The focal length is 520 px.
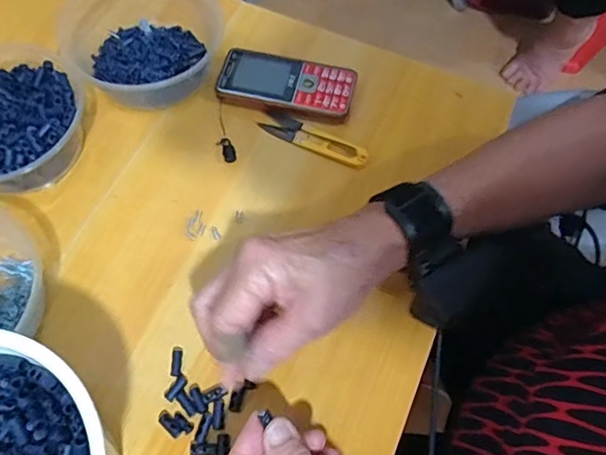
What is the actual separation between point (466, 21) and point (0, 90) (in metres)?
1.100

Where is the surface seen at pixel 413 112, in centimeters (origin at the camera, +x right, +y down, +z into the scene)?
(10.6, -11.0, 49.4)

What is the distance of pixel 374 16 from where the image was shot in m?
1.287

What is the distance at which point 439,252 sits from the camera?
1.106 feet

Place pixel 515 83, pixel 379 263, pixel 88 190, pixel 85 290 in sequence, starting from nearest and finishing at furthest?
pixel 379 263 < pixel 85 290 < pixel 88 190 < pixel 515 83

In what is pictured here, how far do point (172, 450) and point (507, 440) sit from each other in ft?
0.762

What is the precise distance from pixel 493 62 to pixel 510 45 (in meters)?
0.058

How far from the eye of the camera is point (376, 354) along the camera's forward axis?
396 mm

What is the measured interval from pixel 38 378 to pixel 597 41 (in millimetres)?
1204

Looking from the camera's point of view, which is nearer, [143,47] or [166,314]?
[166,314]

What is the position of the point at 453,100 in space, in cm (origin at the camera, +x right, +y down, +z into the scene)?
(14.7, -12.4, 50.3)

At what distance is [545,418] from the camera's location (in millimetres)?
328

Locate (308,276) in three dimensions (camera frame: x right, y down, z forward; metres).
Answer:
(0.003, 0.029, 0.306)

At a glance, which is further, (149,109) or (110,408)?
(149,109)

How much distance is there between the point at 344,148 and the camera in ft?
1.527

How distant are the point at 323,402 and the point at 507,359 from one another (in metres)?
0.156

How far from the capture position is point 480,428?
0.391m

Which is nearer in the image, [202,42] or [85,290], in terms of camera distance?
[85,290]

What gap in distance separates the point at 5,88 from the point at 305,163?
0.865 feet

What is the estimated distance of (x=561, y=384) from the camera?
330mm

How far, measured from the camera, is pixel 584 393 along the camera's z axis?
1.018 feet

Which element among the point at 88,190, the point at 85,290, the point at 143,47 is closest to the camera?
the point at 85,290

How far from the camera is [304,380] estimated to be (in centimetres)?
38.7
